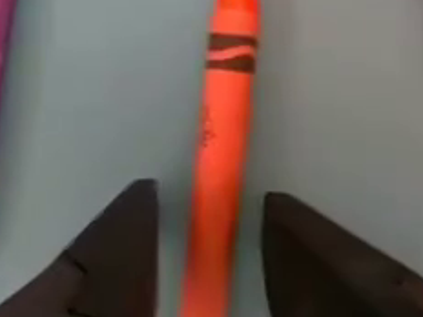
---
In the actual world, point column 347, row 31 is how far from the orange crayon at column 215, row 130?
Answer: 26 mm
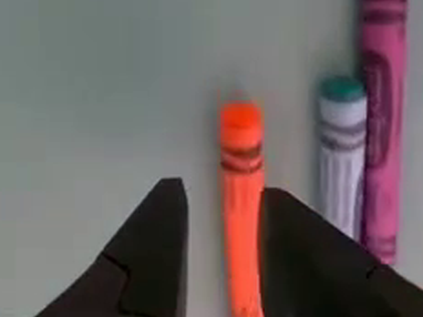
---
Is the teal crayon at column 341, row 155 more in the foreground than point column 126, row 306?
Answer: no
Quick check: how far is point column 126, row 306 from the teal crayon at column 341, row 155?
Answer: 94 mm
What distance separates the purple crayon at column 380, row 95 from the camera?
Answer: 142 mm
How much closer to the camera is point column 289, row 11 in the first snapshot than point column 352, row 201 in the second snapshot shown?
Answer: 61 mm
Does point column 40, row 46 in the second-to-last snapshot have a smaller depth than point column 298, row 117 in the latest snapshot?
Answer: yes
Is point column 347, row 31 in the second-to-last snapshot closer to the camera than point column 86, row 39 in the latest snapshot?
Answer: yes
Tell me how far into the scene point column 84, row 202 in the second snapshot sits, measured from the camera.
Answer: 138 mm
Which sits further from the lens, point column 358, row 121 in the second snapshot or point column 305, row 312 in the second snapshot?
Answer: point column 358, row 121 in the second snapshot
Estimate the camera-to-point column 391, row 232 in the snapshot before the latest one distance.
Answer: 96 mm
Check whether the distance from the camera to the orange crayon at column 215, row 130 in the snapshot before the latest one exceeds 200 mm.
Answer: no
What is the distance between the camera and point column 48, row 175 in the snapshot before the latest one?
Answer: 101 mm
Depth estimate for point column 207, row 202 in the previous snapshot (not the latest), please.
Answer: 95 mm
